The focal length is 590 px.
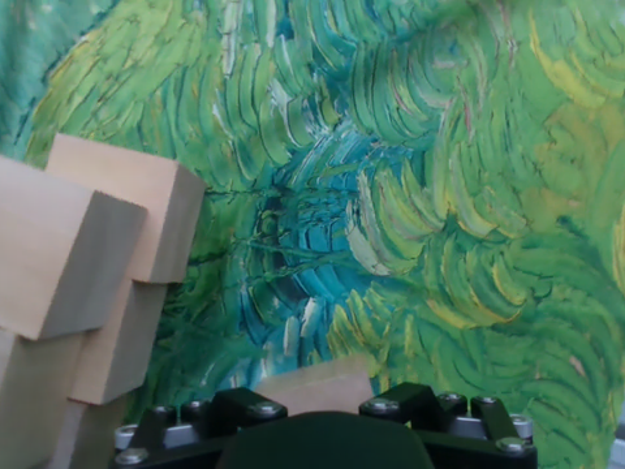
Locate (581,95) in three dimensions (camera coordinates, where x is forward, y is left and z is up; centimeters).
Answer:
(33.0, -15.3, 7.9)

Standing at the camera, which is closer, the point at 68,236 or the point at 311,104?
the point at 68,236

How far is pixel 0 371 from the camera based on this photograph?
0.705 feet

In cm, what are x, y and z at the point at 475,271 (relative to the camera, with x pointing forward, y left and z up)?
(32.4, -9.1, -2.1)

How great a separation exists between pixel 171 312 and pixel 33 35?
17.8cm

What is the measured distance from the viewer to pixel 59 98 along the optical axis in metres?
0.341

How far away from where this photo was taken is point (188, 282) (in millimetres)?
333

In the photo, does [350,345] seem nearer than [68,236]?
No

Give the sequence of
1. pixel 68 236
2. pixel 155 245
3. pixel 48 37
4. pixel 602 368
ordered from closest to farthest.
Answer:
pixel 68 236 < pixel 155 245 < pixel 602 368 < pixel 48 37

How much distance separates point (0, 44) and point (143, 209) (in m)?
0.161

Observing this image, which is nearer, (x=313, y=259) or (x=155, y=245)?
(x=155, y=245)

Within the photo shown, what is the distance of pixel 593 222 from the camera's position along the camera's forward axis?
1.063 ft

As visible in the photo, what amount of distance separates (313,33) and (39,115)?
0.162 metres

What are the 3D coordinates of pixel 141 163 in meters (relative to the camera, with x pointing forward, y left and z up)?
(0.279, 0.080, 0.033)

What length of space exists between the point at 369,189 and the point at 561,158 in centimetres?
11.0

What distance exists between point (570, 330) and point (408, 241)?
0.101 metres

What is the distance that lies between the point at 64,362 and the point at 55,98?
0.161 metres

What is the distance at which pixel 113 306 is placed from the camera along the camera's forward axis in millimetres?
272

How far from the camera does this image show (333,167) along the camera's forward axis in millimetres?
334

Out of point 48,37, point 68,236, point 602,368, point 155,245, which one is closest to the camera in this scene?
point 68,236

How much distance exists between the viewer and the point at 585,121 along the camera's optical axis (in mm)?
329

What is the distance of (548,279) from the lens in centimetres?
32.3

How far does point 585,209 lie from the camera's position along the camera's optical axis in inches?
12.78
